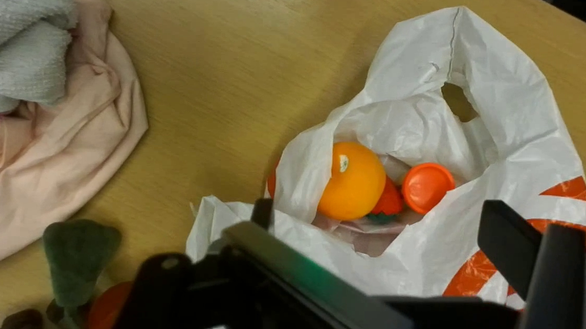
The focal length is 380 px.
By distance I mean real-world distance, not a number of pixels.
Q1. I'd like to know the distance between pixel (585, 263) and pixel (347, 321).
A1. 2.9 in.

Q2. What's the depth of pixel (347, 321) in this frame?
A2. 3.0 in.

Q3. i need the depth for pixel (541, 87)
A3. 13.0 in.

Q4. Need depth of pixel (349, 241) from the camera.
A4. 15.8 in.

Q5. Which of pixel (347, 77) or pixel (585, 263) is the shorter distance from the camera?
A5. Pixel (585, 263).

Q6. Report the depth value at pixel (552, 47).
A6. 17.0 in.

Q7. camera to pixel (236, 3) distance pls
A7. 16.8 in.

